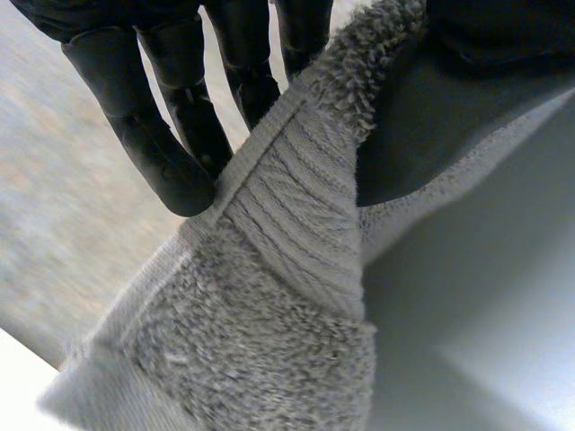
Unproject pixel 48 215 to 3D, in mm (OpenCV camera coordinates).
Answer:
(-367, -4, 536)

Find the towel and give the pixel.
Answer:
(287, 225)

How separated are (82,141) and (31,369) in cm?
34.8

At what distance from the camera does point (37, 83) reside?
1.697ft

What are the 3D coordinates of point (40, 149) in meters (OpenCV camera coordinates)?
(-0.373, -0.104, 0.526)

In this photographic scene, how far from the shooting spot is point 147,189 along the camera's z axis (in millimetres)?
570

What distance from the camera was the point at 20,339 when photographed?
535 millimetres

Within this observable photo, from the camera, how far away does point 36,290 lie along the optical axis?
0.538 metres

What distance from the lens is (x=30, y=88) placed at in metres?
0.516

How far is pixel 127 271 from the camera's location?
1.872 feet

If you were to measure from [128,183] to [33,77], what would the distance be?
20.0cm

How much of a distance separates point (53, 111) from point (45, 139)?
0.044m

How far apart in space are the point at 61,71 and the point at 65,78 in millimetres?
11

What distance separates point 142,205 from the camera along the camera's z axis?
0.570 meters

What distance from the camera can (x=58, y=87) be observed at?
525 mm
